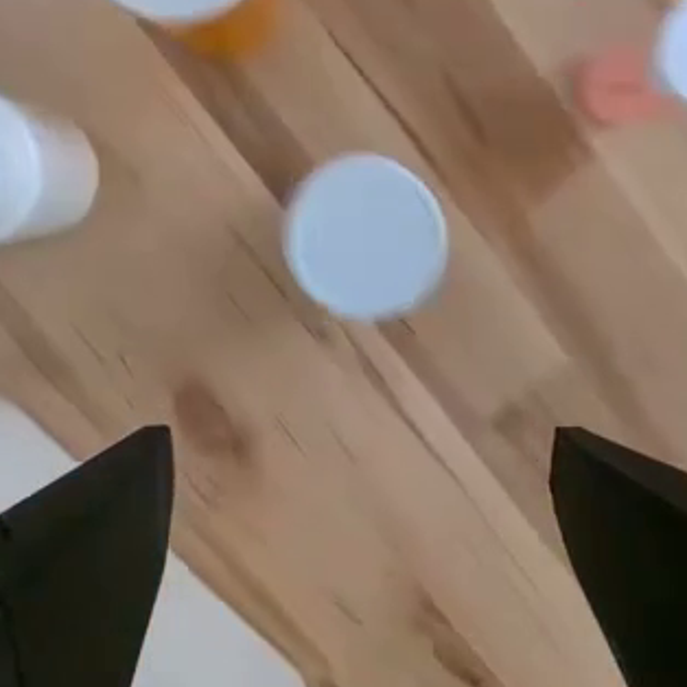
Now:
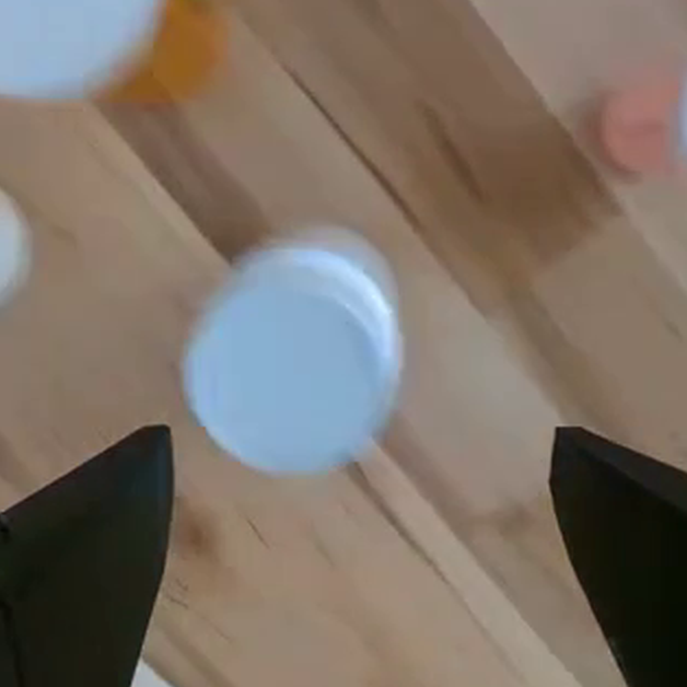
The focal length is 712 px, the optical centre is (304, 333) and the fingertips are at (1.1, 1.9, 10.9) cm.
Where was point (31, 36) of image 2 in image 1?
out of view
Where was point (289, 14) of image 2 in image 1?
out of view
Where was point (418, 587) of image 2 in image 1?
[435, 489]
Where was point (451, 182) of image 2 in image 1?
[462, 131]
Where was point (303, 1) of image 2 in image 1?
out of view
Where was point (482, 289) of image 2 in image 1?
[484, 219]
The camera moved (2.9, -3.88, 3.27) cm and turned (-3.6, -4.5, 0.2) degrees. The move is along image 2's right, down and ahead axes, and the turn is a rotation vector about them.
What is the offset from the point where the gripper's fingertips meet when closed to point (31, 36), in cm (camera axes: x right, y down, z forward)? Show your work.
Match in image 1: out of view, so can't triangulate
Depth by eye ≈ 11.8 cm
Right of the camera = (x − centre x) × depth / focal length = (31 − 304) × 11.8 / 712 = -4.5 cm
Down from the camera = (y − centre y) × depth / focal length = (36 − 333) × 11.8 / 712 = -4.9 cm
From the fingertips = (right, down, depth) − fingertips = (-4.5, -4.9, 11.8) − (1.1, 1.9, 10.9) = (-5.6, -6.8, 0.9) cm
If I closed now, would that point be between the fingertips? no
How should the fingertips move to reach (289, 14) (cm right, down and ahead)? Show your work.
Match in image 1: out of view, so can't triangulate
Depth by eye ≈ 17.4 cm
Right of the camera = (x − centre x) × depth / focal length = (289 − 304) × 17.4 / 712 = -0.4 cm
Down from the camera = (y − centre y) × depth / focal length = (14 − 333) × 17.4 / 712 = -7.8 cm
From the fingertips = (right, down, depth) − fingertips = (-0.4, -7.8, 17.4) − (1.1, 1.9, 10.9) = (-1.5, -9.7, 6.5) cm
If I closed now, would that point be between the fingertips? no
